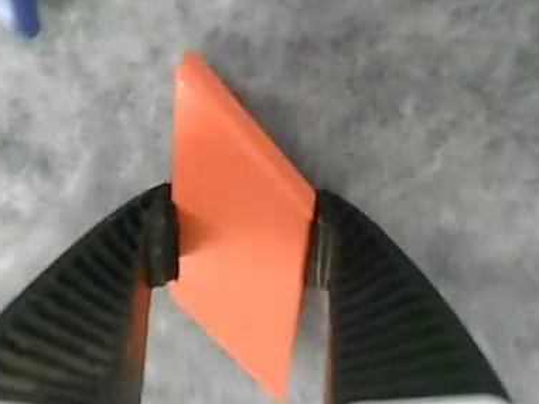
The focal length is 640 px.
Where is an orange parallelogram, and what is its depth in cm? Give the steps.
Position in the image: (244, 201)
Opposite edges: (180, 225), (311, 226)
Size in pixels = √((311 - 180)² + (226 - 225)²) = 131 px
Real size ≈ 2.5 cm
Depth = focal length · real size / size in pixels = 640 · 2.5 / 131 = 12.2 cm
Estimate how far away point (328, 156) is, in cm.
12.1
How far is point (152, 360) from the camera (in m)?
0.148
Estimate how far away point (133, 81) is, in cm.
11.5
